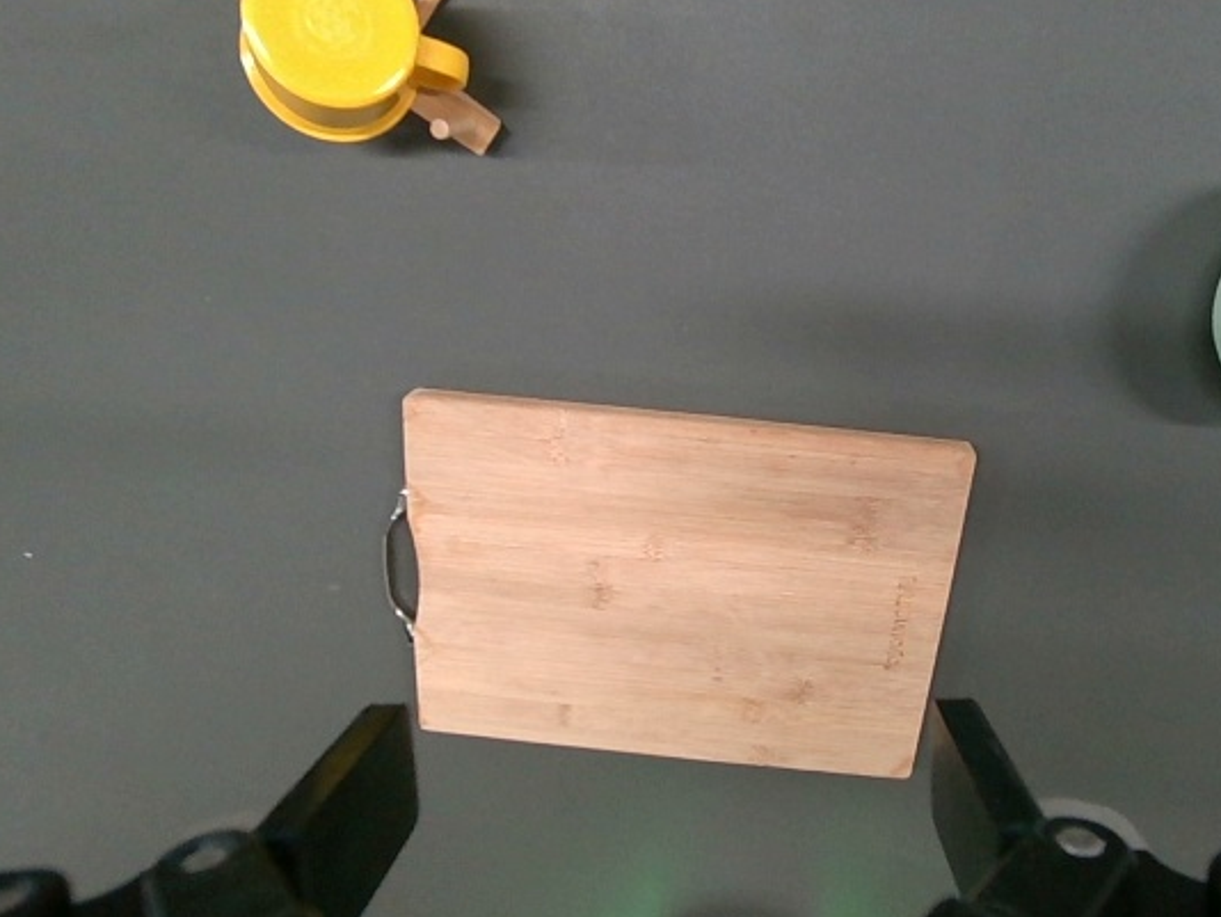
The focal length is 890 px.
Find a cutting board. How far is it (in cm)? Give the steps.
Location: (691, 586)
Endpoints: (418, 560), (943, 611)
Size in pixels = √((943 - 418)² + (611 - 560)²) = 527 px
Real size ≈ 32.4 cm
Distance from the camera = focal length × real size / size in pixels = 890 × 32.4 / 527 = 54.7 cm
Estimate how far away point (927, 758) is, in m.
0.594
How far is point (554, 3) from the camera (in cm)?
44.4
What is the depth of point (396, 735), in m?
0.145
